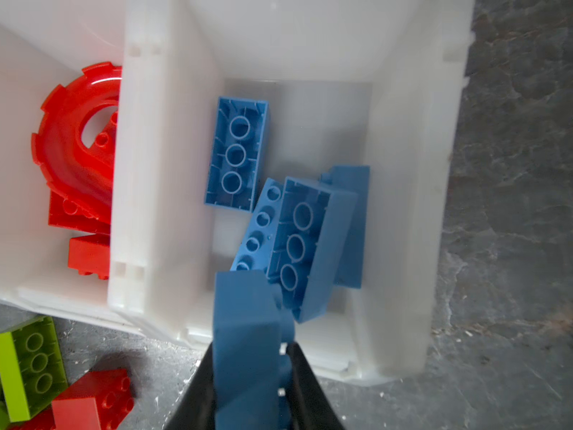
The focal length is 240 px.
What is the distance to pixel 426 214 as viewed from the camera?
0.09 m

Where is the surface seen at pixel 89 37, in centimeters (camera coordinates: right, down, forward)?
(-11.2, -9.5, 12.5)

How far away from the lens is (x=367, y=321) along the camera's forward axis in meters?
0.12

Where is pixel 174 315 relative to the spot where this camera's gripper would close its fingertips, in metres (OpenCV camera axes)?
(-0.049, -0.001, 0.027)

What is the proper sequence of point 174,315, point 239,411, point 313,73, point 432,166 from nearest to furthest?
point 239,411 → point 432,166 → point 174,315 → point 313,73

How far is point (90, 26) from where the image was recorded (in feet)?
0.38

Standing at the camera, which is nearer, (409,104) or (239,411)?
(239,411)

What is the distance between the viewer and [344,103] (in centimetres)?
16.2

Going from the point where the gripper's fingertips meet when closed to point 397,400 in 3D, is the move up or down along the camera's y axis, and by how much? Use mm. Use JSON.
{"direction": "down", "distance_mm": 66}

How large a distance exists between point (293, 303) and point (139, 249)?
7.6 cm

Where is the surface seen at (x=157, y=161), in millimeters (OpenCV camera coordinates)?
(-55, -21, 96)

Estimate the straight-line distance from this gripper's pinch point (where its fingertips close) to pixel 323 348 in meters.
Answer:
0.05

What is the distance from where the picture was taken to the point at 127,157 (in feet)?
0.31

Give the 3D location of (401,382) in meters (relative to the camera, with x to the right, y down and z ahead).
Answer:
(0.076, 0.105, 0.172)

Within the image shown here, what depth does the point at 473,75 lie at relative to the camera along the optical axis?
16.1 cm

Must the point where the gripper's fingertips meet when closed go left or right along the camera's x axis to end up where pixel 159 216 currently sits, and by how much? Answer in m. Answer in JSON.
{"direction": "left", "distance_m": 0.046}

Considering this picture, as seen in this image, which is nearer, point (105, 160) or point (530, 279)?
point (105, 160)

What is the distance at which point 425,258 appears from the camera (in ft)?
0.30

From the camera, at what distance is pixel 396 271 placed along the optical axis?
9.9 cm

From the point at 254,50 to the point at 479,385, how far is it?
0.24 m

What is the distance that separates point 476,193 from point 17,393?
34.4cm

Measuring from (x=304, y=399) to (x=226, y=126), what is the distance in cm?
13.0

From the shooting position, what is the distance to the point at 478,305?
0.17 metres

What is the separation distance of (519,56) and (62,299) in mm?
311

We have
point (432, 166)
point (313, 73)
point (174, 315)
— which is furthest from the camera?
point (313, 73)

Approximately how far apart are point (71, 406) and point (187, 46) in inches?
9.10

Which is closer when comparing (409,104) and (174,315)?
(409,104)
